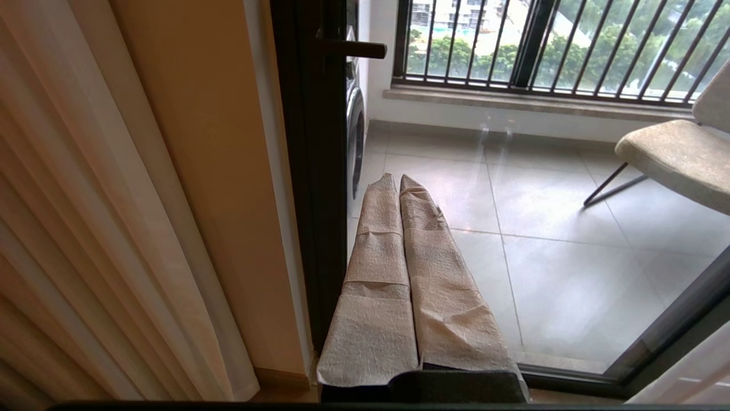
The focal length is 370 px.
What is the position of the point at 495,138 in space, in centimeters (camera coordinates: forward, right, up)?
(213.0, 74.5, 45.1)

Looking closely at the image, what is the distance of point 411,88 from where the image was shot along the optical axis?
2.08 m

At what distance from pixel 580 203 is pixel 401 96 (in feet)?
3.53

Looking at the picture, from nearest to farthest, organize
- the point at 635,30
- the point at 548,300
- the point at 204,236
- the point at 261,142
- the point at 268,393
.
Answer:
the point at 261,142, the point at 204,236, the point at 268,393, the point at 548,300, the point at 635,30

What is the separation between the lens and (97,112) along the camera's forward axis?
465mm

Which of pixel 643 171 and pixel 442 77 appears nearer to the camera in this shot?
pixel 643 171

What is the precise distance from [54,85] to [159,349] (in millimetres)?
585

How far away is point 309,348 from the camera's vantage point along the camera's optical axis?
3.630ft

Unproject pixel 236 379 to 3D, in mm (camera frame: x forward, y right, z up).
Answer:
(1001, -354, -439)

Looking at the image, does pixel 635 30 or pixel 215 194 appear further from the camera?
pixel 635 30

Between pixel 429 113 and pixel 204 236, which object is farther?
pixel 429 113

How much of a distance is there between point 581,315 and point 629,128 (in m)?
1.24

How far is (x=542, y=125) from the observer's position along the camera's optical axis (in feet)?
6.79

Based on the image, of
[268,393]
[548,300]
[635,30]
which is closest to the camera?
[268,393]

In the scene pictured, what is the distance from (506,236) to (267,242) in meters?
1.22

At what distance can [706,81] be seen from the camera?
1.86 m

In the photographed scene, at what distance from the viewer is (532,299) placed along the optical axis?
142.3cm

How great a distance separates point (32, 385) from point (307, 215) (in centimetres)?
73.0

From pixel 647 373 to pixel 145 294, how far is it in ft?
4.25

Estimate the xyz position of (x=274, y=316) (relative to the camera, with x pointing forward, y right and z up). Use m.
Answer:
(0.913, -0.228, -0.245)

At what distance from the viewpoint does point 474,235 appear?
1.64 metres

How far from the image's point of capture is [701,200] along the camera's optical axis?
1.38 meters

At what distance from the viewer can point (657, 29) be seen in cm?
176.0
